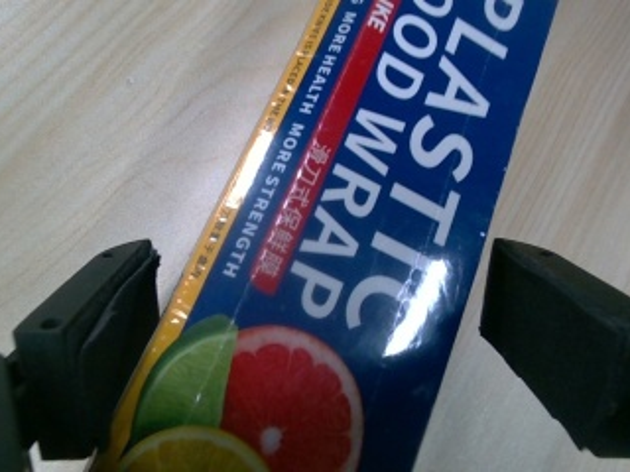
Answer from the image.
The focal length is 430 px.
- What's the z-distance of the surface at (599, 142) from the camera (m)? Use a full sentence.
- From where the picture was taken, the surface at (599, 142) is about 0.163 m away.
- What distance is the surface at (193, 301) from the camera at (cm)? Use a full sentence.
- The camera sees the surface at (193, 301) at a depth of 7.0 cm.
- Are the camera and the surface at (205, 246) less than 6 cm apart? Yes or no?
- No.
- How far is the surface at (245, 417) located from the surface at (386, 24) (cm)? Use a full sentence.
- In the real scene, the surface at (245, 417) and the surface at (386, 24) are separated by 7.9 cm, point to point.
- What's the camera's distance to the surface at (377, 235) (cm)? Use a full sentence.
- The surface at (377, 235) has a depth from the camera of 7.9 cm.
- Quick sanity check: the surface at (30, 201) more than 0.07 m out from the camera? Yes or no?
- Yes.
